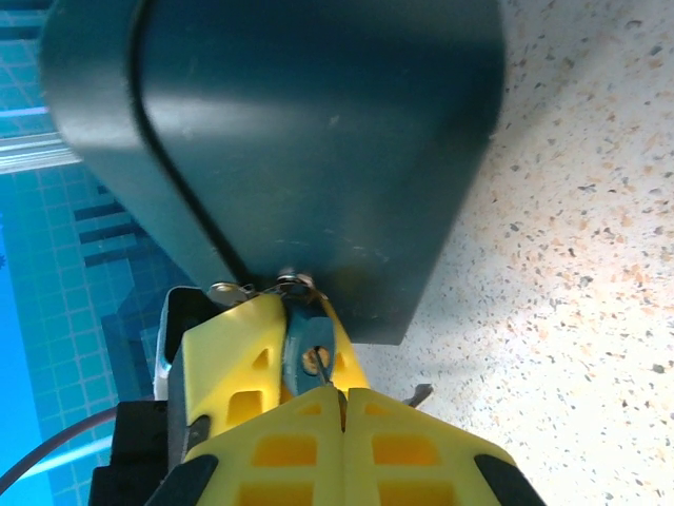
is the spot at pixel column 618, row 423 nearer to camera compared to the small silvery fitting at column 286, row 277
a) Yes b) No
b
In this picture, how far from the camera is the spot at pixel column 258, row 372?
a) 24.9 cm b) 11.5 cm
b
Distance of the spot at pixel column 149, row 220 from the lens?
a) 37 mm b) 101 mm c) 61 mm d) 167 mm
b
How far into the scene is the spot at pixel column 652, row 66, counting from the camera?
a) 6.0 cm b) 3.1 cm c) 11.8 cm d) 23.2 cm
c
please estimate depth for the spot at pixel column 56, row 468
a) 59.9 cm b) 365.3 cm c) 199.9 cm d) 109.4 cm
a
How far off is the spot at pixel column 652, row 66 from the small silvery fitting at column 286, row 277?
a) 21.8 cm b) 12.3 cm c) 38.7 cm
b
